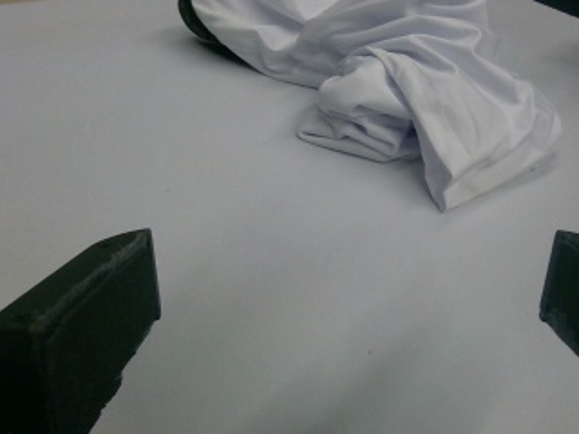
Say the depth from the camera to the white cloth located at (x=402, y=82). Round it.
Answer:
Close to 0.22 meters.
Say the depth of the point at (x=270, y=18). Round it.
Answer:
Close to 0.29 meters.
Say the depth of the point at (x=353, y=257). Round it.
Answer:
Close to 0.19 meters.
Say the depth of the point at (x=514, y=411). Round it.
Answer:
Close to 0.15 meters.
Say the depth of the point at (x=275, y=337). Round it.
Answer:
Close to 0.16 meters.
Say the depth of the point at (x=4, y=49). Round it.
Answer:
Close to 0.28 meters.
